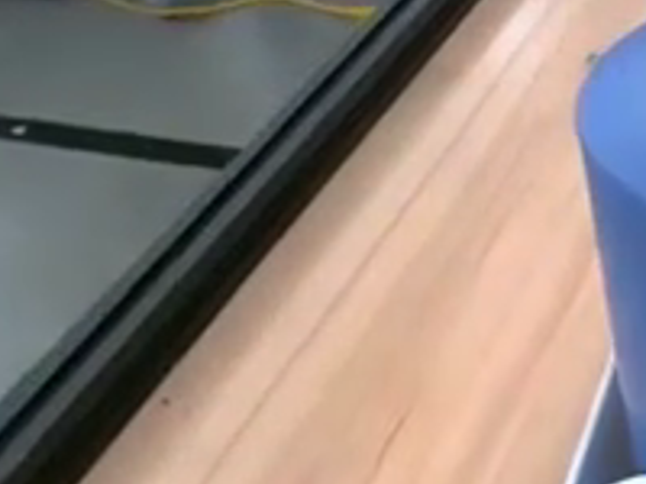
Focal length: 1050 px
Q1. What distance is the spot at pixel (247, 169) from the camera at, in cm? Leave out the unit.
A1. 35.8

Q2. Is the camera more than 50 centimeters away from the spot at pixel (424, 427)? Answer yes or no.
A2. no

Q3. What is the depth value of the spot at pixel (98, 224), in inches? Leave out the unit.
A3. 78.8

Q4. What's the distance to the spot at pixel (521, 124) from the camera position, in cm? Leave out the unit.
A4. 37.0

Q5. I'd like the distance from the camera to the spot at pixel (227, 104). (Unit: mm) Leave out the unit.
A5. 2227

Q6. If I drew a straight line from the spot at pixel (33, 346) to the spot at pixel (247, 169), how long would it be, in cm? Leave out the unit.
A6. 148.2

